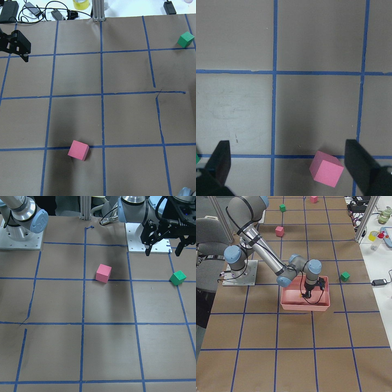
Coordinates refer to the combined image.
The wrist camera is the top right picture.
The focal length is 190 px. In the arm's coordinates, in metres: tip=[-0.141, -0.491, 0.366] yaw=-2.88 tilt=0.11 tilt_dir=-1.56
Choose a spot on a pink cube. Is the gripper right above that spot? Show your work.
Pink cube: pixel (326, 168)
Where the gripper would land: (277, 98)
Offset right in the picture ≈ 0.119 m
Offset up in the picture ≈ -0.173 m
Picture right, in the arm's axes = (cos(yaw), sin(yaw)) = (cos(-2.88), sin(-2.88)) = (-0.966, -0.259)
Picture up, in the arm's axes = (-sin(yaw), cos(yaw)) = (0.259, -0.966)
Move = offset right × picture right + offset up × picture up = 0.119 × (-0.966, -0.259) + (-0.173) × (0.259, -0.966) = (-0.160, 0.136) m
Target = tip + move = (-0.141, -0.491) + (-0.160, 0.136) = (-0.301, -0.355) m
Length of the move = √((-0.160)² + 0.136²) = 0.210 m
Lined up (within 0.02 m)? 0.210 ≥ 0.02, so no
